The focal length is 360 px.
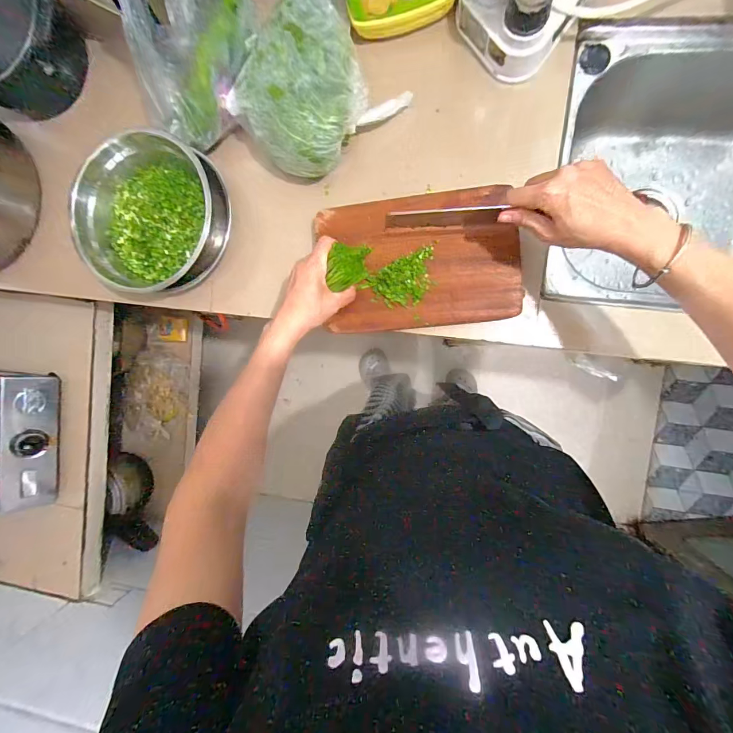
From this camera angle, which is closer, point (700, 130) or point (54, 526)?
point (700, 130)

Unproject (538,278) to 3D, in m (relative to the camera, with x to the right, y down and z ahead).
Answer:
(0.248, -0.127, 0.522)

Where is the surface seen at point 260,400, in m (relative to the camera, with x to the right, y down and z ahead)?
(-0.121, 0.038, 0.412)

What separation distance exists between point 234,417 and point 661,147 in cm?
84.5

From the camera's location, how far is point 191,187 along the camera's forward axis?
22.50 inches

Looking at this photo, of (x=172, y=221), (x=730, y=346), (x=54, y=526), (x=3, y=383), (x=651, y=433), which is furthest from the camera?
(x=651, y=433)

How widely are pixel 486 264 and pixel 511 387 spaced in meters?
0.997

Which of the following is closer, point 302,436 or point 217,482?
point 217,482

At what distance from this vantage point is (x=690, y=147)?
638 millimetres

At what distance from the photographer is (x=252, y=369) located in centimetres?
41.2

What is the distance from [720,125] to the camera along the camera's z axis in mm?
617

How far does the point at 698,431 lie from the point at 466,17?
141.7cm

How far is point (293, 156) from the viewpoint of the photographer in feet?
1.616

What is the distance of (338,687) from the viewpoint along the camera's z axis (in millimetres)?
252

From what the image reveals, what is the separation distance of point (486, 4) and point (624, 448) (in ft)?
4.459

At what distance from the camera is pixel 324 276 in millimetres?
444

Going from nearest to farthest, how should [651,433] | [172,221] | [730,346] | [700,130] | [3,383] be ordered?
[730,346] < [172,221] < [700,130] < [3,383] < [651,433]

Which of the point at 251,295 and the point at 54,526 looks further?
the point at 54,526

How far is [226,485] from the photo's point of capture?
371 millimetres

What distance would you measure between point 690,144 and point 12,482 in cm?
144.5

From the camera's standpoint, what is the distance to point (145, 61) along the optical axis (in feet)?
1.459

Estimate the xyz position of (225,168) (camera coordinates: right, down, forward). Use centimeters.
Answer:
(-24.9, -34.8, 63.6)

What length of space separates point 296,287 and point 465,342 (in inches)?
40.88
